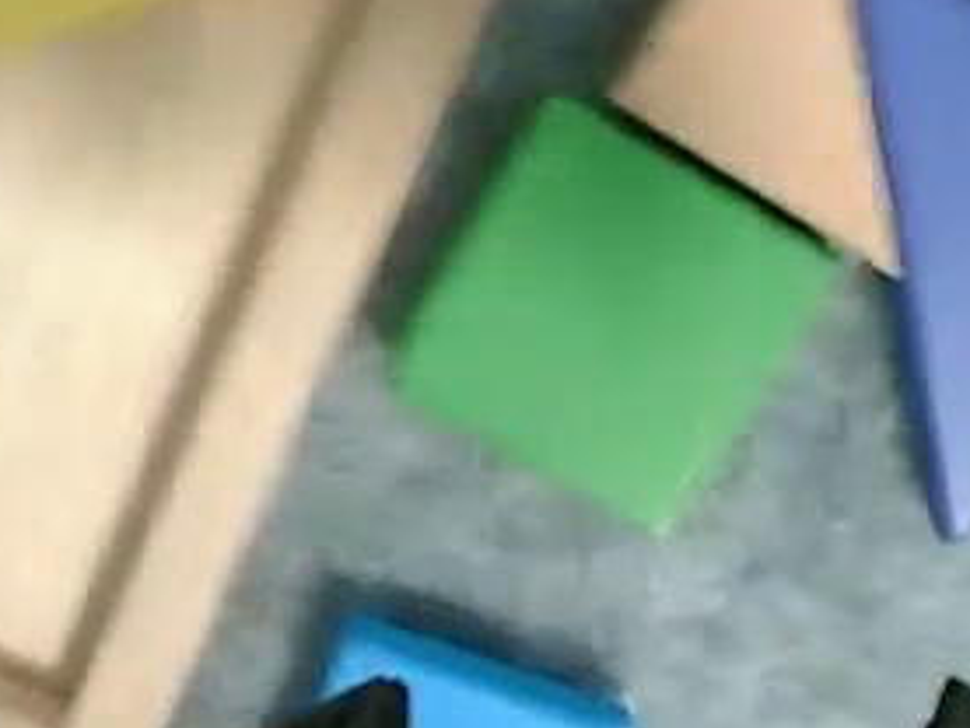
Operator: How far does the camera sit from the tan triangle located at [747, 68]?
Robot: Somewhere near 157 mm.
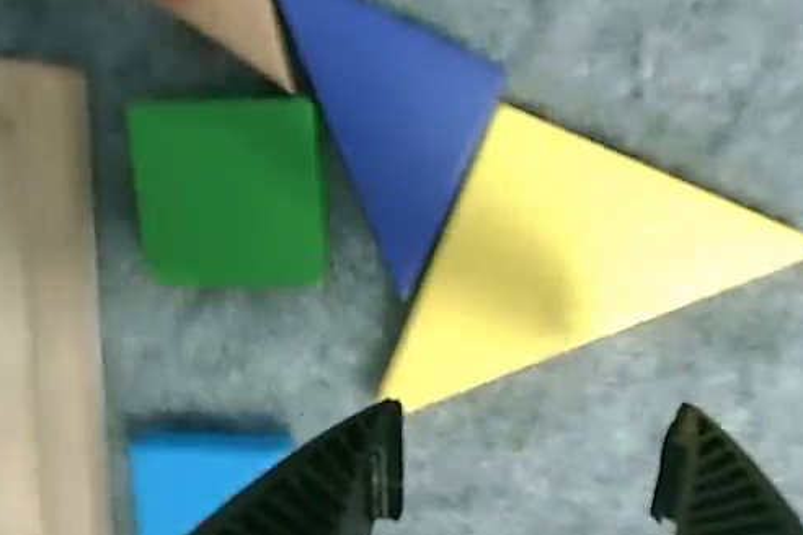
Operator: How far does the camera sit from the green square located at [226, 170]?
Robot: Somewhere near 143 mm.
